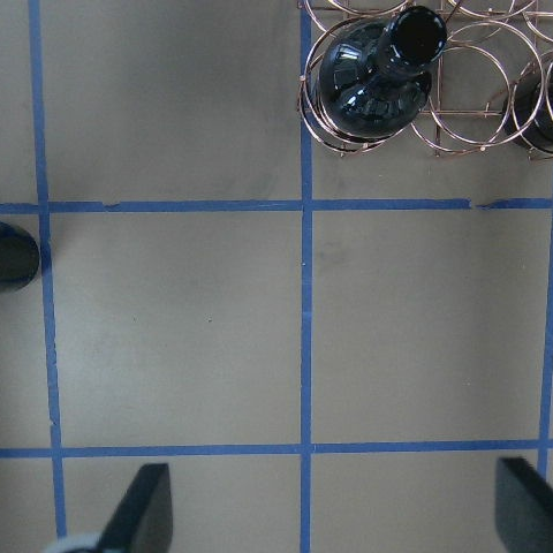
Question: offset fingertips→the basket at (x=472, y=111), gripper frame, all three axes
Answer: 15.6 centimetres to the right; 17.9 centimetres up; 34.7 centimetres forward.

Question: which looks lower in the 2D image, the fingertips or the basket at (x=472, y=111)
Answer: The fingertips.

